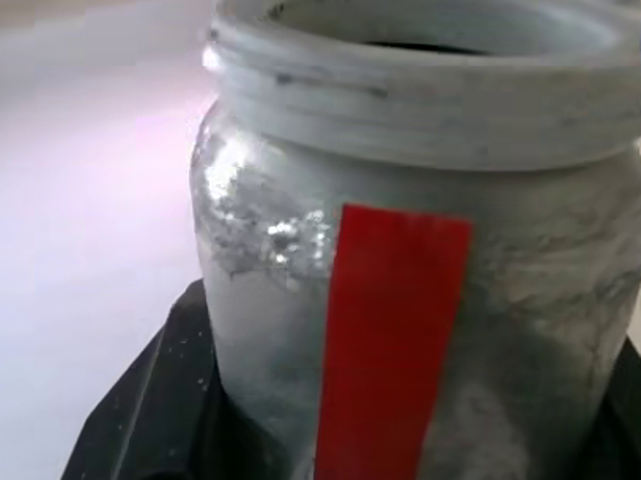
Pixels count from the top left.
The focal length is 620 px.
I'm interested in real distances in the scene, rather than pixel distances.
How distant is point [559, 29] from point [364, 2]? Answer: Approximately 2.0 cm.
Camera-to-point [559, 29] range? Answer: Approximately 6.3 cm.
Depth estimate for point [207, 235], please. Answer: Approximately 6.0 cm.
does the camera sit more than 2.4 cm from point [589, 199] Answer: Yes.
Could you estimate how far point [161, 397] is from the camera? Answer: Approximately 6.3 cm.
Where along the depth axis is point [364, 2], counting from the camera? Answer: Approximately 6.6 cm.
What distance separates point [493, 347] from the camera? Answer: Approximately 5.4 cm.
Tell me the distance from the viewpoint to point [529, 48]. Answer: Approximately 6.4 cm.
